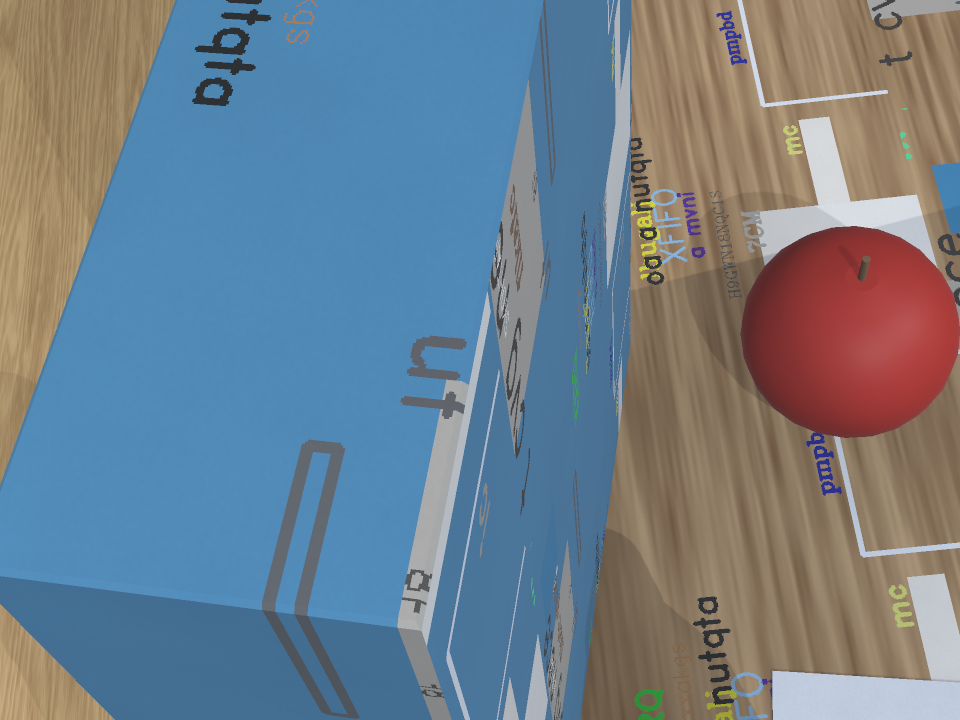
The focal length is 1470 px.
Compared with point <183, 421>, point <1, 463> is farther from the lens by 43.6 inches.
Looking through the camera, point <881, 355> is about 17.6 inches away.
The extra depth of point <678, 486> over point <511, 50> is 11.1 inches.
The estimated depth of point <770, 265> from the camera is 18.8 inches.
